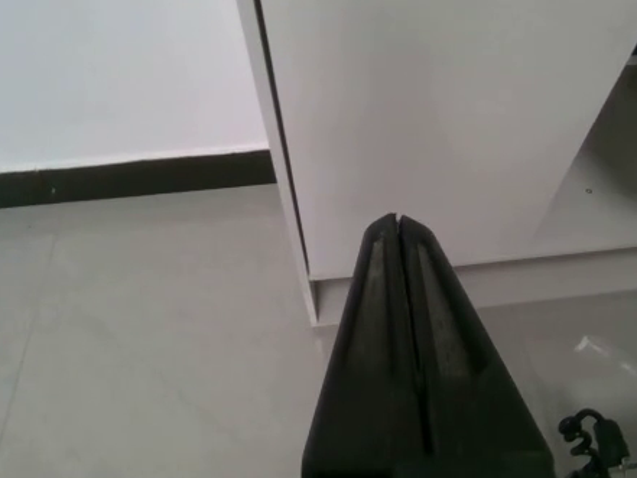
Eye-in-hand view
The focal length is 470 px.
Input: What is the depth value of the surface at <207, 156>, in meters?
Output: Somewhere near 0.761 meters.
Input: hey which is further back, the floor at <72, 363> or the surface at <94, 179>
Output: Farther: the surface at <94, 179>
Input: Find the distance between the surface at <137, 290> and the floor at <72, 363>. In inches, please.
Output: I get 5.1 inches.
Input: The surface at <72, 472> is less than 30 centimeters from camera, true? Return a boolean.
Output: false
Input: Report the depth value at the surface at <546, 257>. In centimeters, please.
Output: Its depth is about 69.0 centimeters.
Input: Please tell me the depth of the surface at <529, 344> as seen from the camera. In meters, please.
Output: It's roughly 0.650 meters from the lens.
